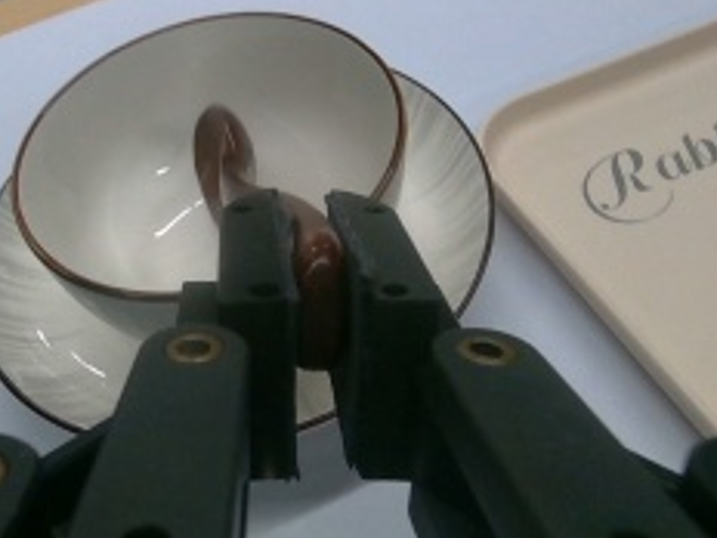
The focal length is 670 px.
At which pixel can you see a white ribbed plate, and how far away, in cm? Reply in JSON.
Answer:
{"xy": [443, 187], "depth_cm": 24.1}

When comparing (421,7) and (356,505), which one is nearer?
(356,505)

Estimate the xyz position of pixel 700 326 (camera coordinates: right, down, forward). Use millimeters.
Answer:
(103, 17, 221)

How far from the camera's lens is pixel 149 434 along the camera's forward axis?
6.2 cm

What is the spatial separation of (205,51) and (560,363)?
6.00 inches

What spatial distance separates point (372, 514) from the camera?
19.1 cm

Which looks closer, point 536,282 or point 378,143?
point 378,143

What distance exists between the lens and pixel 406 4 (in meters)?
0.349

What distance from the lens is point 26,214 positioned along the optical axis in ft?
0.574

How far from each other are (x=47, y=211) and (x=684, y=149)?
0.227 metres

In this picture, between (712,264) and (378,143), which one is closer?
(378,143)

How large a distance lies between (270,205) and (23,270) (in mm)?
143

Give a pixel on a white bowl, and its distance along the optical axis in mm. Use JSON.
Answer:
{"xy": [112, 159], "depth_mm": 223}

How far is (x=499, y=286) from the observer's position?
0.778 feet

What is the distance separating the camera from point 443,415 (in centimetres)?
7.7

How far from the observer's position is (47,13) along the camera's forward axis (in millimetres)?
426

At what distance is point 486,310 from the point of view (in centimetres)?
23.1

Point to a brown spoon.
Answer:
(220,153)

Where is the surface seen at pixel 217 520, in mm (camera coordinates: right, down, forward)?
(-11, 20, 53)

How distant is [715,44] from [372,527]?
0.242 meters
